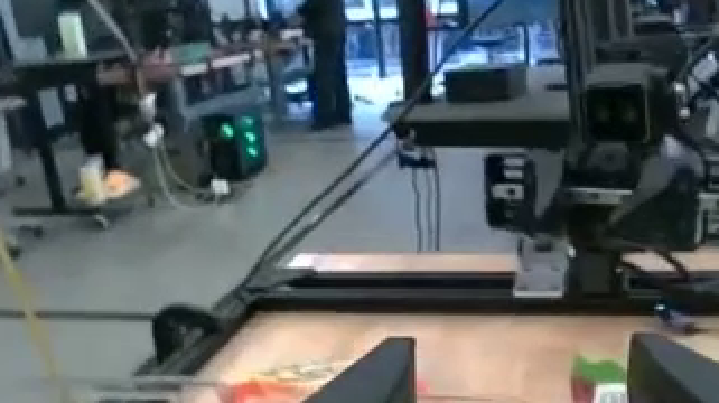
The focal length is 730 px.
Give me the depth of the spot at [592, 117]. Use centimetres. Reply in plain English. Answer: The spot at [592, 117] sits about 49.7 cm away.
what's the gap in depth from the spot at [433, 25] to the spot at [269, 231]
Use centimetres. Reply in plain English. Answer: It's 273.6 cm deeper.
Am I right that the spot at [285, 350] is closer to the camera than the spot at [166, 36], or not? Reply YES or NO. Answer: YES
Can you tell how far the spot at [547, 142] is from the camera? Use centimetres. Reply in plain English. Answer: 103.5 cm.
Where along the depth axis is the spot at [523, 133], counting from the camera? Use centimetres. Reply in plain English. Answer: 104.9 cm, roughly.
